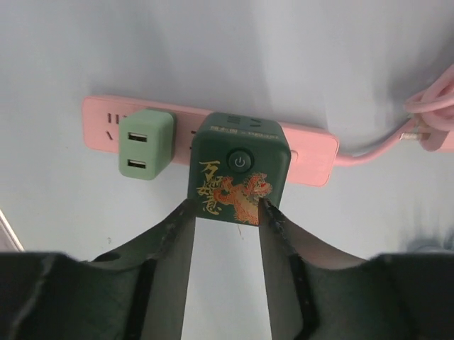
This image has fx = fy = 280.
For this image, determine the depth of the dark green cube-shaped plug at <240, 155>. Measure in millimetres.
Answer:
Approx. 156 millimetres
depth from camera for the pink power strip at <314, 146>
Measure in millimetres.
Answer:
Approx. 217 millimetres
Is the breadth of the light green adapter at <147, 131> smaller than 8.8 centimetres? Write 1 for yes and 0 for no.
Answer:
1
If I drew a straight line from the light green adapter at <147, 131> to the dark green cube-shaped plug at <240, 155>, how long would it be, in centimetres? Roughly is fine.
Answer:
Approx. 7 centimetres
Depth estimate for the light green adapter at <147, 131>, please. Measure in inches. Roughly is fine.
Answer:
Approx. 7 inches
